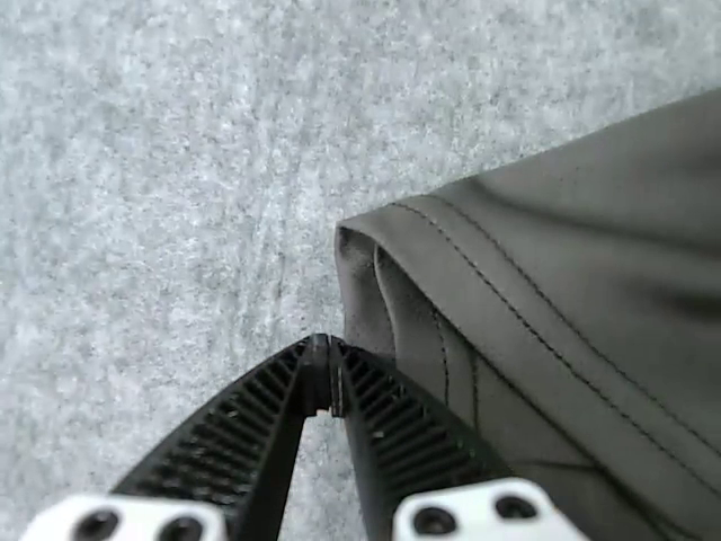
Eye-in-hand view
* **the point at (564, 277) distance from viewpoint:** 11.5 centimetres
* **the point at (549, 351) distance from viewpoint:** 11.4 centimetres
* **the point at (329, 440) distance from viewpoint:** 13.5 centimetres
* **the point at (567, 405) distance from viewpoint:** 11.2 centimetres
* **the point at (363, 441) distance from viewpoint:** 9.4 centimetres
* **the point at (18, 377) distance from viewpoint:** 15.2 centimetres
